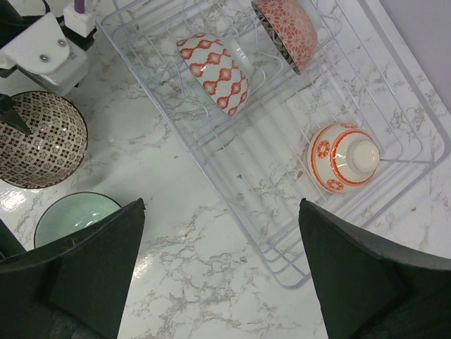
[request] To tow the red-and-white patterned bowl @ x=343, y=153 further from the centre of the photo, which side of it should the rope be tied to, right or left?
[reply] Right
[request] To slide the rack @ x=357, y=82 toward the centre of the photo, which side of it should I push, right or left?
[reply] Right
